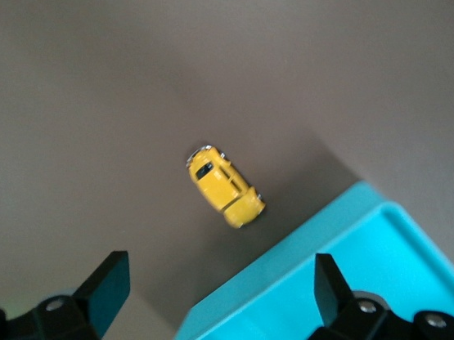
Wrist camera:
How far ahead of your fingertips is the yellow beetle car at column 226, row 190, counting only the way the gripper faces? 20.4 centimetres
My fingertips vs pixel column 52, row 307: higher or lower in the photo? higher
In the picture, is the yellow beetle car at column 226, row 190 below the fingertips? no
